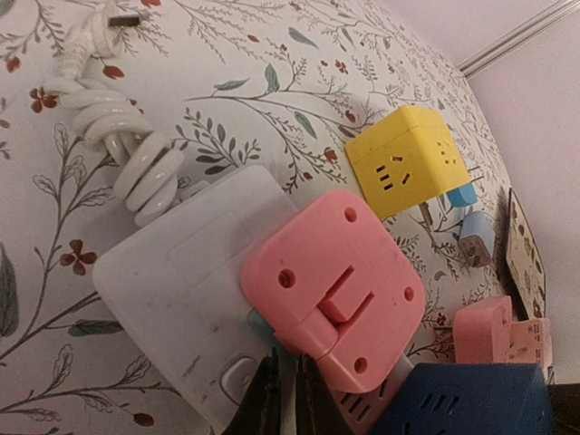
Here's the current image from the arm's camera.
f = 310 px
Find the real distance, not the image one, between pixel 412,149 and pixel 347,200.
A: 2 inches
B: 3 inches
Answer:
B: 3 inches
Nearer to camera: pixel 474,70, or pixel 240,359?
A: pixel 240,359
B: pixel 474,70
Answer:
A: pixel 240,359
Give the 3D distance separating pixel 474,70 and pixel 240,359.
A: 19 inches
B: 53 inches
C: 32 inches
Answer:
C: 32 inches
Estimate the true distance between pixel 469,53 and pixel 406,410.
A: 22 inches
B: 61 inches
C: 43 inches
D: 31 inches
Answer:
D: 31 inches
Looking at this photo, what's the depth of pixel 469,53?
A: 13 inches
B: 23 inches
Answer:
B: 23 inches
